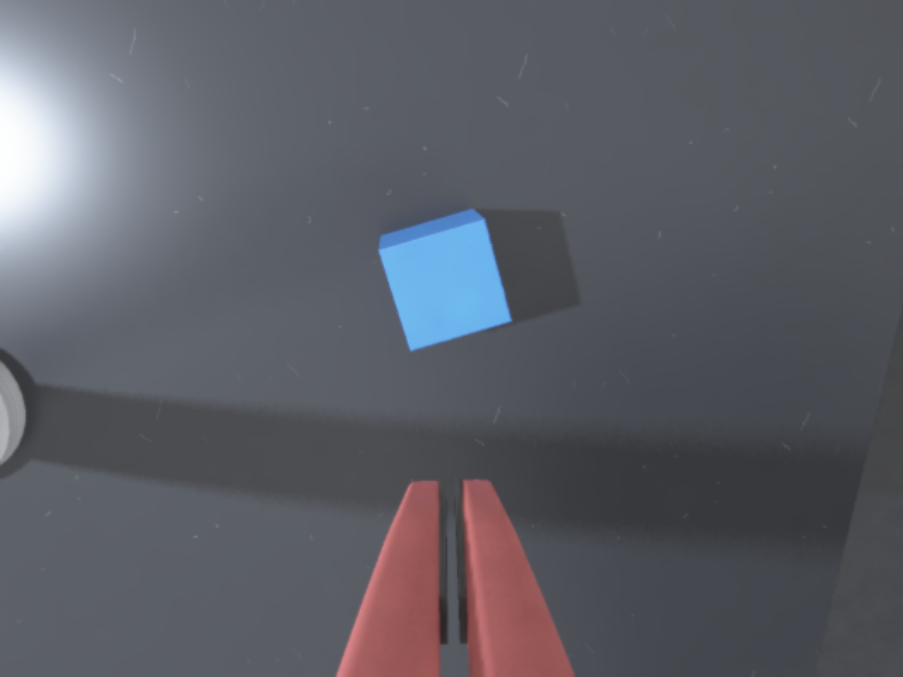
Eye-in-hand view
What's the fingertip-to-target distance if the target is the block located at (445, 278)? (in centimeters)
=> Approx. 21 centimeters
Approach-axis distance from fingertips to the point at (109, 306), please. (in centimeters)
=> Approx. 25 centimeters
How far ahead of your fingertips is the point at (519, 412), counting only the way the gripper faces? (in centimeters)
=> Approx. 26 centimeters
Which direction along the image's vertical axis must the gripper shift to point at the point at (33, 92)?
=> Up
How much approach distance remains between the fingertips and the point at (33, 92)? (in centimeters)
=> Approx. 25 centimeters
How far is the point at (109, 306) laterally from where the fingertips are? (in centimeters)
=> Left: 18 centimeters
